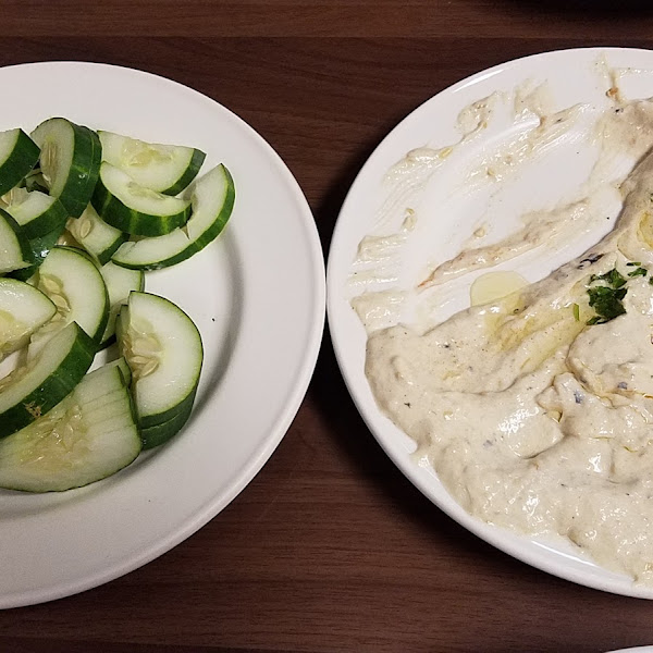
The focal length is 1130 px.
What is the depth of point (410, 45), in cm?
48.1
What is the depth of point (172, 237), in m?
0.406
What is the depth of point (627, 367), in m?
0.377
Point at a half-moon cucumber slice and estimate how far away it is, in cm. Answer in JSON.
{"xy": [159, 357], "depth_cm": 37.5}
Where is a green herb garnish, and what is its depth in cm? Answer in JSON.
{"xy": [606, 304], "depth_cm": 39.7}
